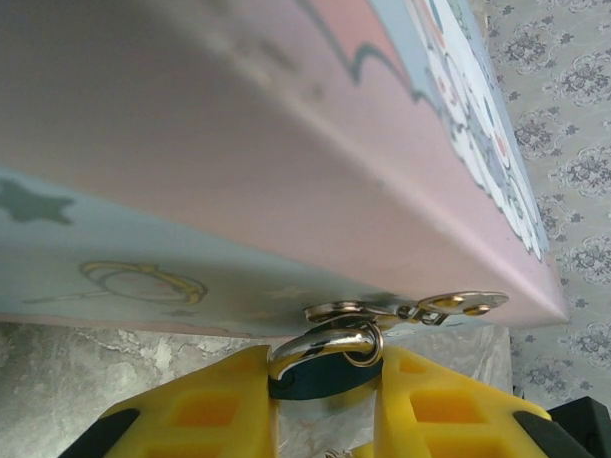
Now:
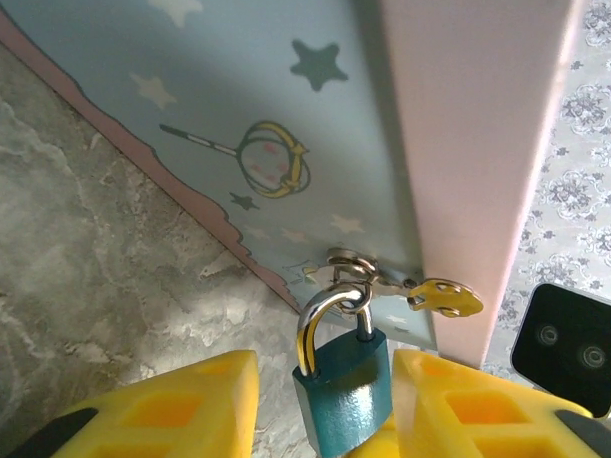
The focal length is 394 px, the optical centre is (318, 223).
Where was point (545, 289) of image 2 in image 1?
moved
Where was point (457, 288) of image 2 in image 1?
moved
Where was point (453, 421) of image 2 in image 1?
on the gripper
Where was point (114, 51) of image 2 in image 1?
out of view
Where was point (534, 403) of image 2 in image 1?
on the gripper
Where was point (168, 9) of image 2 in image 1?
out of view
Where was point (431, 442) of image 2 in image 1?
on the gripper
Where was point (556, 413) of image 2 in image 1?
on the gripper
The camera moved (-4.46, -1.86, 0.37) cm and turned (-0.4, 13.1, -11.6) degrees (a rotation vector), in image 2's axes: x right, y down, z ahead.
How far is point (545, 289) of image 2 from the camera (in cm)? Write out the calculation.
Same point in image 1: it moved, so can't triangulate
Estimated depth ≈ 16.4 cm
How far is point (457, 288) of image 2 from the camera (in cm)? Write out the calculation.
Same point in image 1: it moved, so can't triangulate
Estimated depth ≈ 8.3 cm
